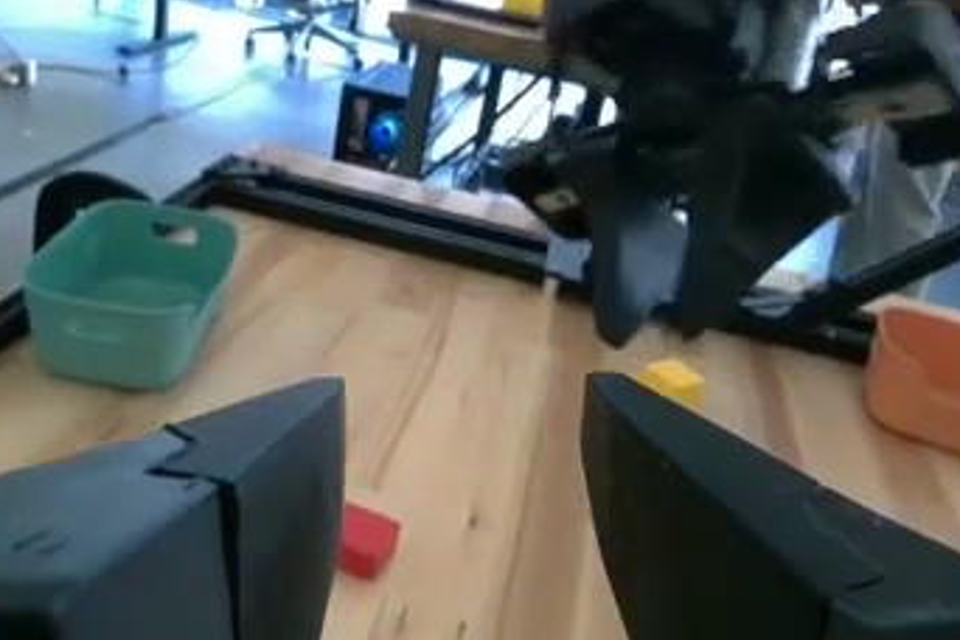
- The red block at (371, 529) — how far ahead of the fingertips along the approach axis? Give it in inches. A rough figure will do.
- 11 inches.
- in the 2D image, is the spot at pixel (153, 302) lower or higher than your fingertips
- Higher.
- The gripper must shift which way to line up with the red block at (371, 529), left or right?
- Left.
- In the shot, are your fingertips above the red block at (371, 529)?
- Yes.
